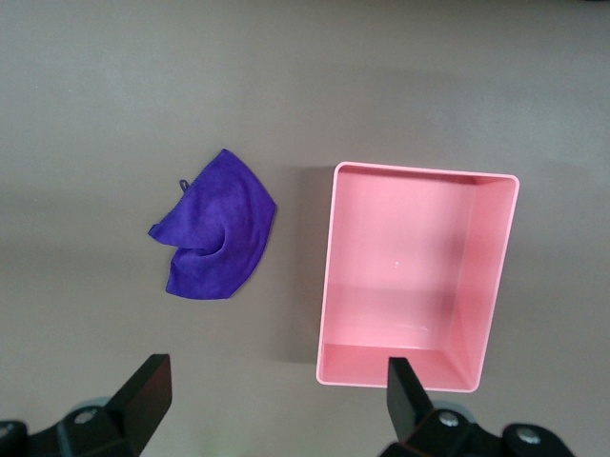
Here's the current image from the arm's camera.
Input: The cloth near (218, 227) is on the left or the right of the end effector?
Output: Left
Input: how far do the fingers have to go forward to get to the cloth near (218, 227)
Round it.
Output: 40 cm
